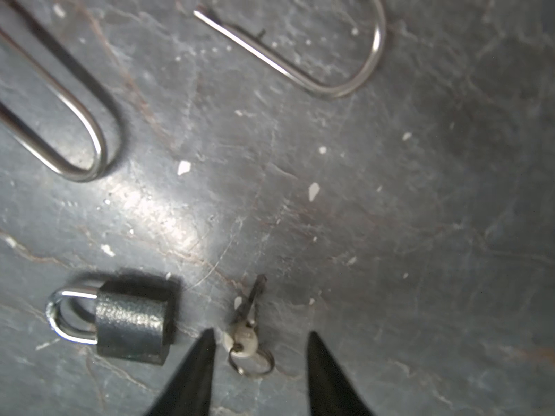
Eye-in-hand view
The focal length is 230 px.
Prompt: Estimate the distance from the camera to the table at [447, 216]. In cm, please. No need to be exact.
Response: 10

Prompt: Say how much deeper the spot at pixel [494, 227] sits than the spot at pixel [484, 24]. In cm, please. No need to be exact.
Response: 2

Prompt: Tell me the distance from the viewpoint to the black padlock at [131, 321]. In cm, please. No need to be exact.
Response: 9

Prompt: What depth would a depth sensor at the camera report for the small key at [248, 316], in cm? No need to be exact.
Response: 11

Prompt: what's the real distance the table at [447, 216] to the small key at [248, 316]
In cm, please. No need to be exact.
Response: 9

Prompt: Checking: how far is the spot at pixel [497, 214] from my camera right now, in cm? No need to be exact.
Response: 10

